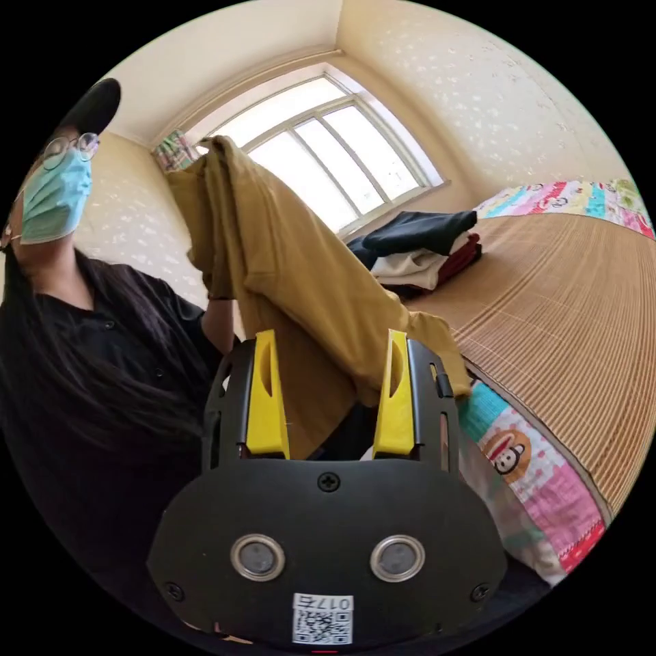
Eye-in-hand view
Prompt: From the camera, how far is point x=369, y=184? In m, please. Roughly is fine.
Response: ~1.36m

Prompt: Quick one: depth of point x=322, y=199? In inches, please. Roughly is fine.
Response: ~56in

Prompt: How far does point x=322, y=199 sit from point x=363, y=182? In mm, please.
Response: ~402mm

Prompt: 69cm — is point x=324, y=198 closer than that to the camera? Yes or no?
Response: no

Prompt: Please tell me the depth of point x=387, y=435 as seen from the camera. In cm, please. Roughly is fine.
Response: ~6cm

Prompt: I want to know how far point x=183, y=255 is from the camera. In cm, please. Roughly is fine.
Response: ~106cm

